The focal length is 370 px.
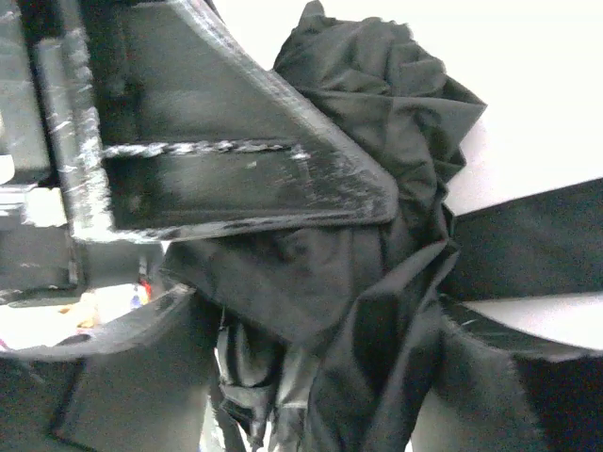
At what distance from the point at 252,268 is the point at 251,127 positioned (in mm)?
42

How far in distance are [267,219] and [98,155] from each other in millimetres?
47

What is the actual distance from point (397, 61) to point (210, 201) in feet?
0.23

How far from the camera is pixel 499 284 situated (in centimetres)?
11.8

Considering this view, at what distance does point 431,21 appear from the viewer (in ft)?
0.44

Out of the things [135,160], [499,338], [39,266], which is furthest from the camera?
[39,266]

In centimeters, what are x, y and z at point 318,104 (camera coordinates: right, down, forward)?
(0.4, -3.8, 11.1)

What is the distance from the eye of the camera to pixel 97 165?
3.66 inches

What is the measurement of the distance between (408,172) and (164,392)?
89 mm

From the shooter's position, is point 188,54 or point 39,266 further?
point 39,266

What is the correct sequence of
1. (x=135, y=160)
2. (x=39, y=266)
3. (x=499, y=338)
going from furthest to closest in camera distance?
(x=39, y=266), (x=135, y=160), (x=499, y=338)

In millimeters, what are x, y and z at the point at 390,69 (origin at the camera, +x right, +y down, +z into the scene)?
(26, -50, 114)

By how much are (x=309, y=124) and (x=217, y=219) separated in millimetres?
38

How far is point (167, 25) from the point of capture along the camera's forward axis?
9.6 centimetres

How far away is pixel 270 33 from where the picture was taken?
22.0cm

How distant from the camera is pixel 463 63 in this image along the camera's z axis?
0.12 meters

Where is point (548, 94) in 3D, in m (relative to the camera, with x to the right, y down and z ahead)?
(0.070, -0.039, 0.106)

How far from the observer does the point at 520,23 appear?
111mm

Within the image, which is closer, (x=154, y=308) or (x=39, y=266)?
(x=154, y=308)

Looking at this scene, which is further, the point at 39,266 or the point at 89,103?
the point at 39,266

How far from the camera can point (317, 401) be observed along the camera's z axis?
0.10 m

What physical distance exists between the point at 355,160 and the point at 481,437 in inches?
2.92

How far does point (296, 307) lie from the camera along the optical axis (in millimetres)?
107
